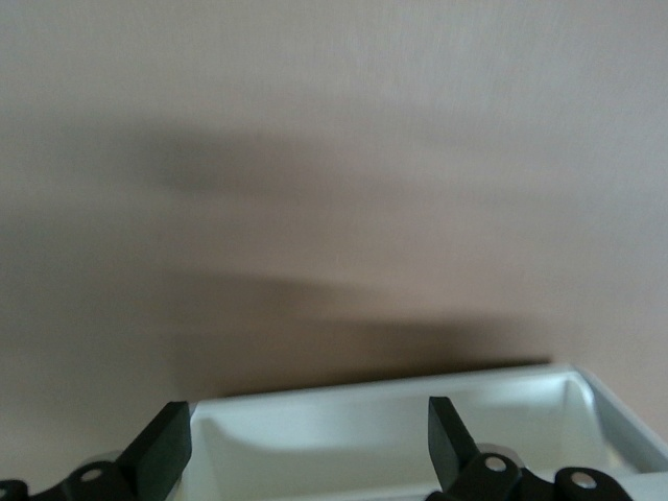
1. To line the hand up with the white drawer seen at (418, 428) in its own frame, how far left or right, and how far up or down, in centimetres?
right 6.4 cm, then down 6.1 cm
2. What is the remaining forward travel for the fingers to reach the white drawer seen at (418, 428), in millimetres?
97 mm
